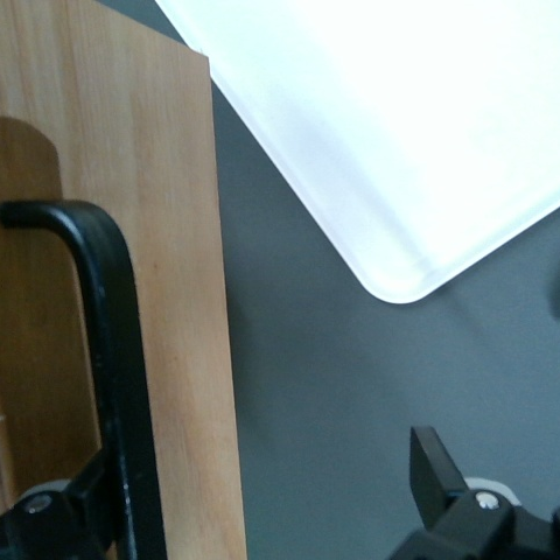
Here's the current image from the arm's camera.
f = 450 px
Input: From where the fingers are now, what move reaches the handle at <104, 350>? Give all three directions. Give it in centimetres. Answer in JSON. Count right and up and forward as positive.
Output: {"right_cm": -4, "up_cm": 4, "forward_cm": -4}
